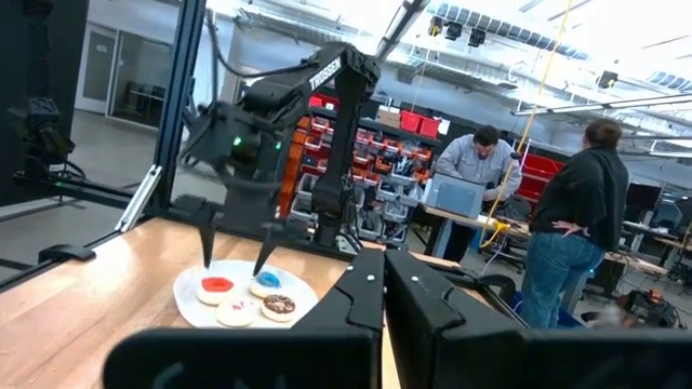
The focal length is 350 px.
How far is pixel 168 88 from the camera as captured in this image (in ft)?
2.17

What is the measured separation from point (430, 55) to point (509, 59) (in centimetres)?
94.0

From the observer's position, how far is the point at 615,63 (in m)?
3.69

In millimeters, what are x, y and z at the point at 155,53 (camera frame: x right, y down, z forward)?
(-2482, -1838, 4468)

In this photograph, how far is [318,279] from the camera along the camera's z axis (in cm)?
62.5

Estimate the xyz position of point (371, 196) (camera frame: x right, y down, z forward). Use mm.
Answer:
(158, 2, 2313)

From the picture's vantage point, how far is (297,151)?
241.4 cm

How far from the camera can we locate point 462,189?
7.251 ft

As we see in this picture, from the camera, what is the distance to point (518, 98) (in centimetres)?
453.0

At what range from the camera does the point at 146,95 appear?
4.53 m

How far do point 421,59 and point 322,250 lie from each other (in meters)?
4.30

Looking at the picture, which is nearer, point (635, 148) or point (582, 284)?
point (582, 284)

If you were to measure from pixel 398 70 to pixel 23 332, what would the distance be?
4.66m

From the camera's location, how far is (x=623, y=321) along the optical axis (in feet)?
7.09

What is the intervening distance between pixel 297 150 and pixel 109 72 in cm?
367.5

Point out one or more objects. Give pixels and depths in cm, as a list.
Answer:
- table (119,303): 41.4 cm

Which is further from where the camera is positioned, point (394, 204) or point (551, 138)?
point (551, 138)

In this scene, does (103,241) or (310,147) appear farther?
(310,147)
